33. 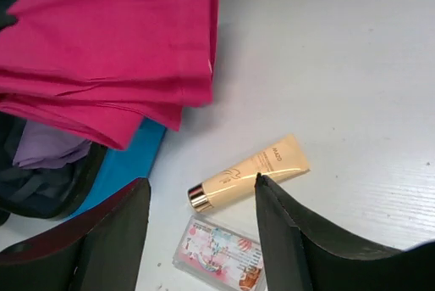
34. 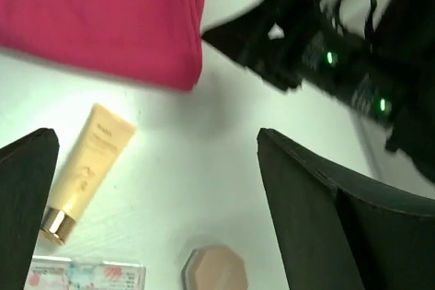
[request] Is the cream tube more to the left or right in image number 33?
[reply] Right.
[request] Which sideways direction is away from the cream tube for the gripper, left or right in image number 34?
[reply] Right.
